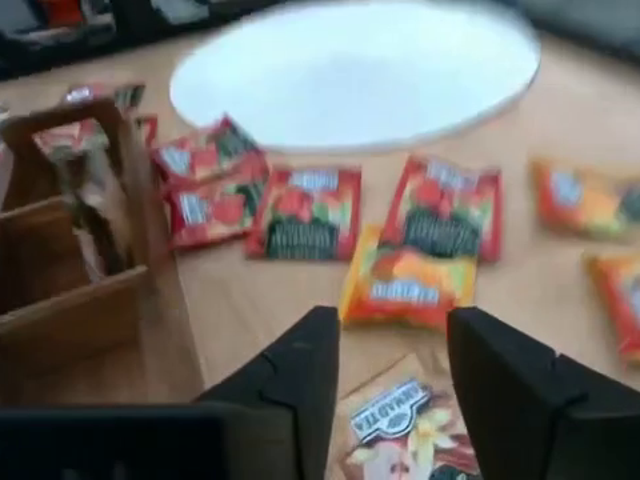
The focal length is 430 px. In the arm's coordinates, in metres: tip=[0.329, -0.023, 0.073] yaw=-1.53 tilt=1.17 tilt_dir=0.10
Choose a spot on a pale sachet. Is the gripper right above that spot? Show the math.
Pale sachet: at (398, 420)
Going straight down, the gripper lands at: (408, 442)
Offset right in the picture ≈ -0.004 m
Offset up in the picture ≈ 0.009 m
Picture right, in the arm's axes = (cos(yaw), sin(yaw)) = (cos(-1.53), sin(-1.53)) = (0.041, -0.999)
Picture up, in the arm's axes = (-sin(yaw), cos(yaw)) = (0.999, 0.041)
Move = offset right · picture right + offset up · picture up = -0.004 · (0.041, -0.999) + 0.009 · (0.999, 0.041) = (0.009, 0.004) m
Target = tip + move = (0.329, -0.023) + (0.009, 0.004) = (0.338, -0.019) m
Distance to move = √(0.009² + 0.004²) = 0.010 m
Lined up (within 0.02 m)? 0.010 < 0.02, so yes
